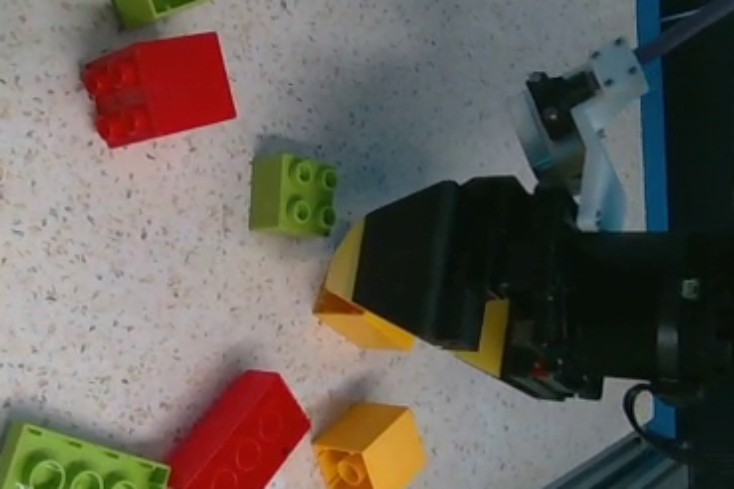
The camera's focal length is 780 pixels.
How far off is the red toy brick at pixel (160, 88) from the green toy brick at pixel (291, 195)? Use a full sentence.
The distance of the green toy brick at pixel (291, 195) from the red toy brick at pixel (160, 88) is about 0.082 meters.
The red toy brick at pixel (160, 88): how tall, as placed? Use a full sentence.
The red toy brick at pixel (160, 88) rises 0.032 meters from the table.
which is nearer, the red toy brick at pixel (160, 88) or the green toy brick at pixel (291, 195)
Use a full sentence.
Of the red toy brick at pixel (160, 88) and the green toy brick at pixel (291, 195), the camera is closer to the red toy brick.
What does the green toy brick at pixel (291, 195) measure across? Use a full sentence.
The physical width of the green toy brick at pixel (291, 195) comes out to 0.036 meters.
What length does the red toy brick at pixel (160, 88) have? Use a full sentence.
At full length, the red toy brick at pixel (160, 88) measures close to 0.048 meters.
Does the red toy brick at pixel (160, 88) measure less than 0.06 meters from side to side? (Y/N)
Y
